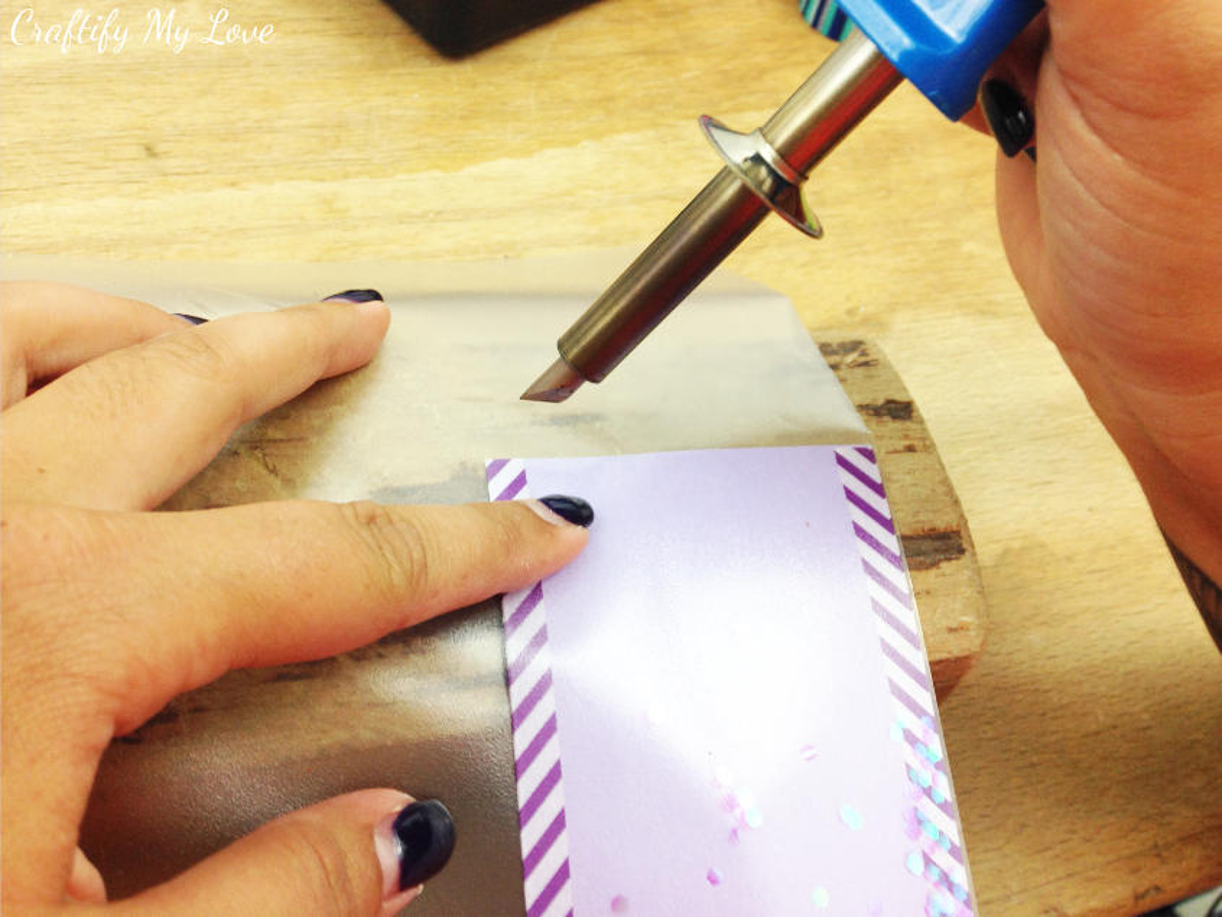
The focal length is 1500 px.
Prompt: Assess if the spot at (545, 299) is at a larger distance from the camera than the chrome tool shaft.
Response: Yep

Prompt: Is the spot at (10, 579) less than 500 mm out from the lens?
Response: Yep

Prompt: Say how far the spot at (74, 425) is from the chrome tool shaft near (724, 211).
Response: I get 107 mm.

Prompt: How far off is the spot at (74, 425) from whoever took this picture?
Response: That's 236 mm.

Prompt: depth of the spot at (923, 59)
Response: The spot at (923, 59) sits about 216 mm away.

